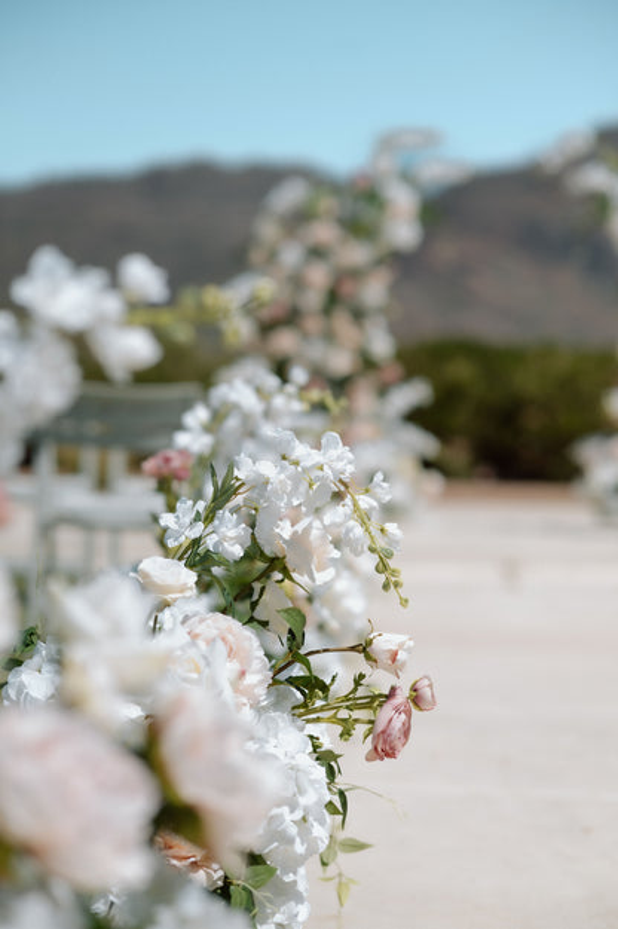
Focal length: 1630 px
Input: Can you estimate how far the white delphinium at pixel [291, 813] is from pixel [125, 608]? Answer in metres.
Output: about 0.51 m
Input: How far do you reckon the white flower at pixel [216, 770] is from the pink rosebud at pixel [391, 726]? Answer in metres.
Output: about 0.48 m
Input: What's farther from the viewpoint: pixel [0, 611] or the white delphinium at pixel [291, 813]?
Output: the white delphinium at pixel [291, 813]
